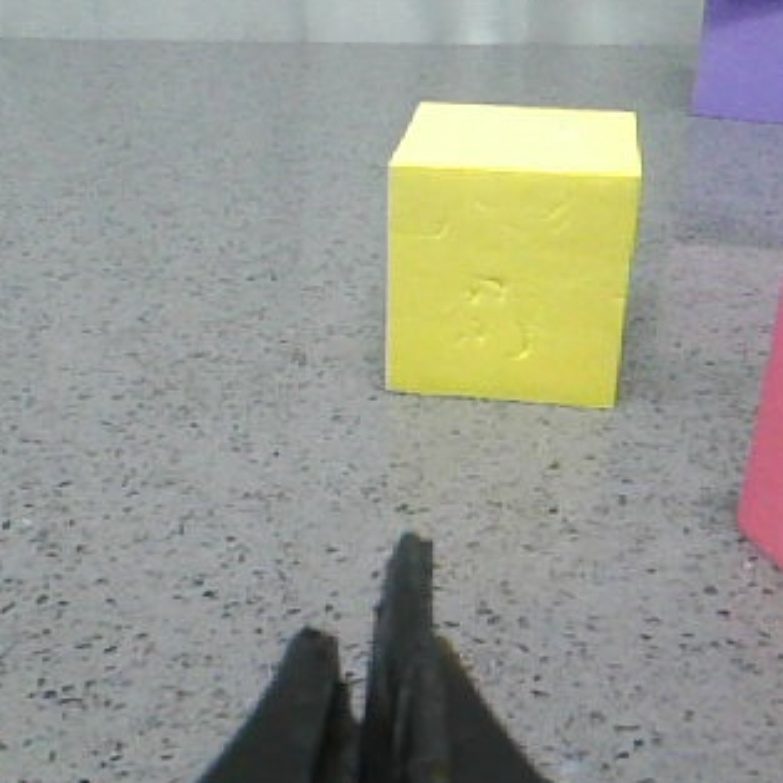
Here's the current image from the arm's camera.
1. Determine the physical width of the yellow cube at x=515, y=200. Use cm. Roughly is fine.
around 6 centimeters
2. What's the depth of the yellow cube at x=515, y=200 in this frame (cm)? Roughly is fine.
around 29 centimeters
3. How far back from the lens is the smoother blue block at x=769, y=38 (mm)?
around 545 millimeters
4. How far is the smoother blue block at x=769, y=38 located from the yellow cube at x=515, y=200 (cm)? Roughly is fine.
around 32 centimeters
